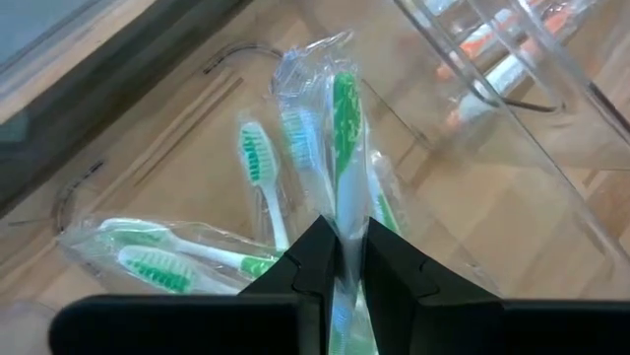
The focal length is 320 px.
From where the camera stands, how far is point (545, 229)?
204 mm

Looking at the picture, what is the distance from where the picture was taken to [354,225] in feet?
0.306

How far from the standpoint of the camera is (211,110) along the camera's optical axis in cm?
15.7

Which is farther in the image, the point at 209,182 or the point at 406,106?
the point at 406,106

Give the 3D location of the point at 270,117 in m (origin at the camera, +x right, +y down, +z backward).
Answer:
(-0.024, -0.032, -0.163)

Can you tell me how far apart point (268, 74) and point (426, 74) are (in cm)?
9.0

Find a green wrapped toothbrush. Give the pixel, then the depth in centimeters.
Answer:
[343, 127], 10.1 centimeters

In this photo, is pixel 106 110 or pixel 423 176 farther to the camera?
pixel 423 176

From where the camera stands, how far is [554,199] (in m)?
0.206

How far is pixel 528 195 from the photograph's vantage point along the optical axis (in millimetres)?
201

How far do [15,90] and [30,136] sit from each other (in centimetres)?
1.9

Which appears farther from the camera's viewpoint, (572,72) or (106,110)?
(572,72)

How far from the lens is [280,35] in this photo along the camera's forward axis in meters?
0.165

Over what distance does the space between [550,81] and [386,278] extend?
0.668 ft

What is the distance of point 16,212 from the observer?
137 mm

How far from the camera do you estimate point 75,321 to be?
3.5 cm

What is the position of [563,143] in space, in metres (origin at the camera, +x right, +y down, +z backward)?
(0.163, -0.024, -0.208)

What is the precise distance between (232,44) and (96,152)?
0.269 feet
